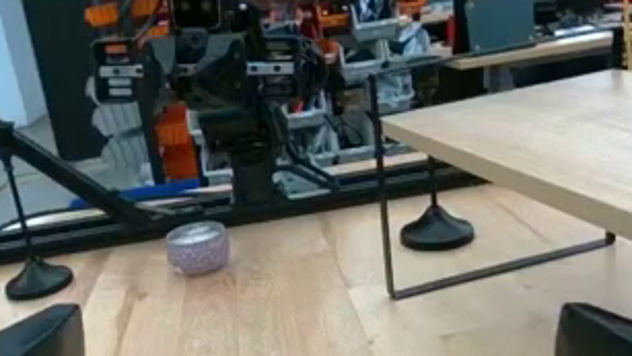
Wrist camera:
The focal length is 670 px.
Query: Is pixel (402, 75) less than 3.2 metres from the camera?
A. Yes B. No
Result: A
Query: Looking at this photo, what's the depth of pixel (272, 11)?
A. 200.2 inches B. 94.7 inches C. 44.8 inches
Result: B
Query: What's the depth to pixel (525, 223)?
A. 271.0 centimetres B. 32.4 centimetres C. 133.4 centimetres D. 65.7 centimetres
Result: D
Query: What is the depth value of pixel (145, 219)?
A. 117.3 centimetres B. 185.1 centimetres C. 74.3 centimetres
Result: C
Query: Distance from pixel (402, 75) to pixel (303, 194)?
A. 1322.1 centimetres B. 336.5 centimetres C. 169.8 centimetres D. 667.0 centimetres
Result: C
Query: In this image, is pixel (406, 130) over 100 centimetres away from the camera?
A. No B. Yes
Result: A
